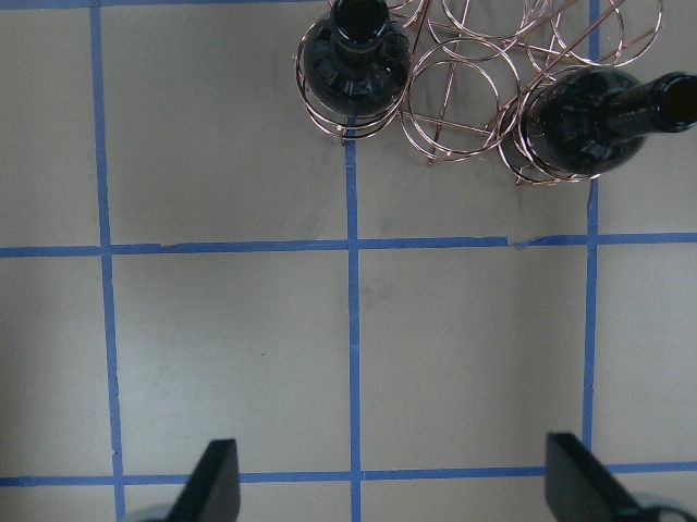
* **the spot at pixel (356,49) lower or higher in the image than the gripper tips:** higher
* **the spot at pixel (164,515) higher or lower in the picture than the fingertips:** lower
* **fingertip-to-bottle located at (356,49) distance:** 18 centimeters
